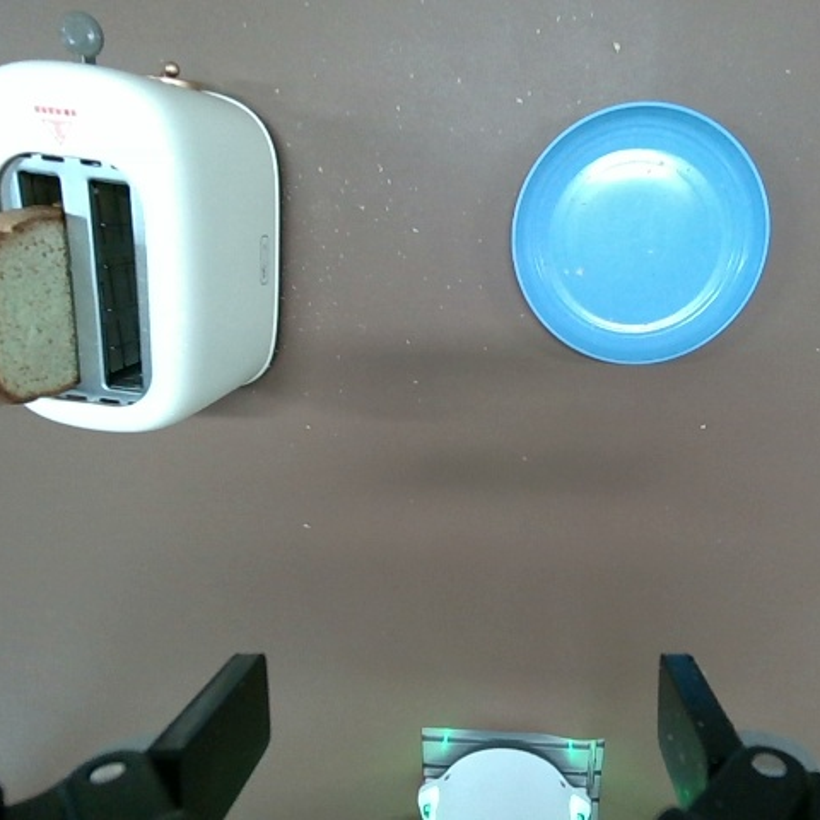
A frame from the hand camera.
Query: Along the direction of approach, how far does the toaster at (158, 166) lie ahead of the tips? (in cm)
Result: Close to 23 centimeters.
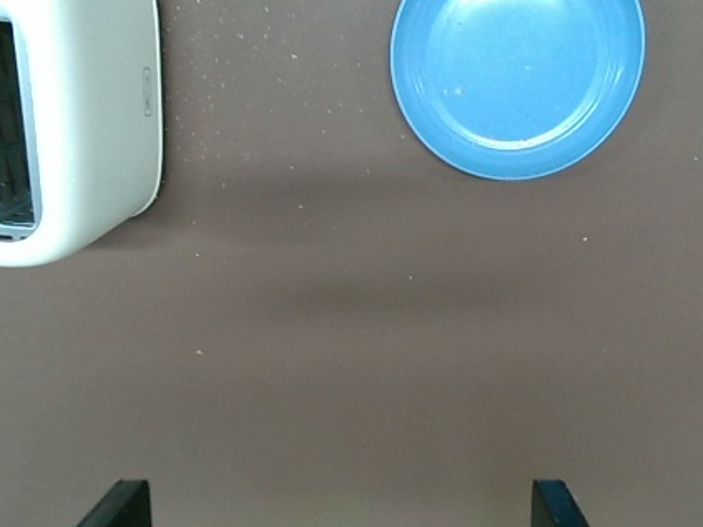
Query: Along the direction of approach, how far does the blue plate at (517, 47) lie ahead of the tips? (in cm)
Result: Close to 37 centimeters.
